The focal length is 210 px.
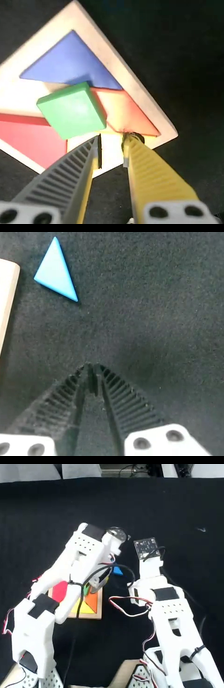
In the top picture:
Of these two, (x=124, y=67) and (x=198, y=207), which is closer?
(x=198, y=207)

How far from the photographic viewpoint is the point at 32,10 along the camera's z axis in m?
0.112

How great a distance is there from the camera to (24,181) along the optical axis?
206 mm

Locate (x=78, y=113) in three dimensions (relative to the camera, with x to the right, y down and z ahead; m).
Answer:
(-0.021, 0.001, 0.136)

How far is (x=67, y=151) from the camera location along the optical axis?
0.175 metres

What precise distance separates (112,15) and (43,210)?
0.320 ft

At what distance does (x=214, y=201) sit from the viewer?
23.8 centimetres

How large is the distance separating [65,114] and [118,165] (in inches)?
3.19

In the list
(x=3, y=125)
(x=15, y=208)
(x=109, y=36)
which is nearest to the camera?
(x=15, y=208)

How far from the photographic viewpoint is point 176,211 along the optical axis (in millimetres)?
72

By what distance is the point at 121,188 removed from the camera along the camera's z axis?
0.217 m

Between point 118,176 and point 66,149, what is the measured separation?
62mm

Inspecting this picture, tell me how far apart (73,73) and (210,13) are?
83mm

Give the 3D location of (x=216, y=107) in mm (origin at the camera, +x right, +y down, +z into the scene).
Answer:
(76, -3, 155)

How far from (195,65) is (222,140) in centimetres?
7.9

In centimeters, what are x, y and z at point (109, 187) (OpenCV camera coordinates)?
(-0.2, 7.7, 21.6)

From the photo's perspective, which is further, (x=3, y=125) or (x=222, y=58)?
(x=3, y=125)

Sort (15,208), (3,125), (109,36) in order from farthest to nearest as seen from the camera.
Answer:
1. (3,125)
2. (109,36)
3. (15,208)

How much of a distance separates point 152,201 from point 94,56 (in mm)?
81

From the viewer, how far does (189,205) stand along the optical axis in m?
0.074

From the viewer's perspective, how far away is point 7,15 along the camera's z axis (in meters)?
0.113

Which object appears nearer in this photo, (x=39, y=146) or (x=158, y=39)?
(x=158, y=39)

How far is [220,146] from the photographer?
0.597 feet
